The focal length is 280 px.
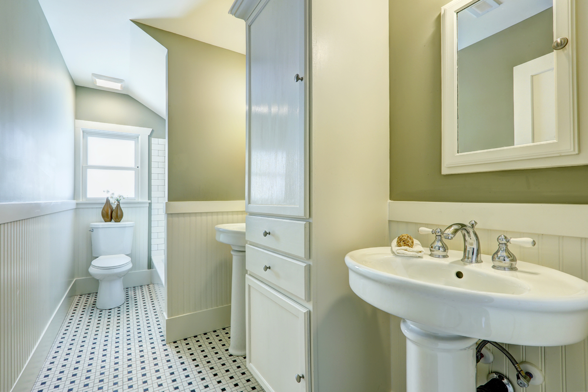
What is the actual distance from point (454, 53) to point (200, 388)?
6.68 ft

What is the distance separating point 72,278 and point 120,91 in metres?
2.07

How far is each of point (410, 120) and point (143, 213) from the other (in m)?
3.12

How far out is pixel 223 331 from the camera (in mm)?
2213

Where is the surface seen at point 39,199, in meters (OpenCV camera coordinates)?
(-1.62, 0.02, 1.76)

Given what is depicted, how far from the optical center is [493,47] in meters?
1.00

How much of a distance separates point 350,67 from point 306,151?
1.43ft

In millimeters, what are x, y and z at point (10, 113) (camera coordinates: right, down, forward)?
(-1378, -401, 1344)

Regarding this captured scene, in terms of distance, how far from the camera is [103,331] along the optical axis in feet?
7.09

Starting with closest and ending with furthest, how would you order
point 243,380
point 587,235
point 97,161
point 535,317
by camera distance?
point 535,317 < point 587,235 < point 243,380 < point 97,161

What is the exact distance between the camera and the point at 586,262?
772 mm

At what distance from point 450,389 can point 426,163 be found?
0.81m

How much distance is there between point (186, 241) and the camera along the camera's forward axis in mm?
2127

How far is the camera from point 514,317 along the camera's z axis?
1.83ft

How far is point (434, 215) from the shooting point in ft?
3.72

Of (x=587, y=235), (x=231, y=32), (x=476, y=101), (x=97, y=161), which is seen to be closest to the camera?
(x=587, y=235)

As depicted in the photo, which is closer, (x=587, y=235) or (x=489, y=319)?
(x=489, y=319)

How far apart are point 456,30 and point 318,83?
22.9 inches

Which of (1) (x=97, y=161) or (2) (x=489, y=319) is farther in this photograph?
(1) (x=97, y=161)

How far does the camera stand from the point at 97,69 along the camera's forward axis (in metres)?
2.64

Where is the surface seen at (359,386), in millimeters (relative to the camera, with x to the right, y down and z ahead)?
(277, 806, 1168)

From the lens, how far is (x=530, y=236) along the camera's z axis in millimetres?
874

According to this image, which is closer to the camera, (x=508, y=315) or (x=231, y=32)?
(x=508, y=315)
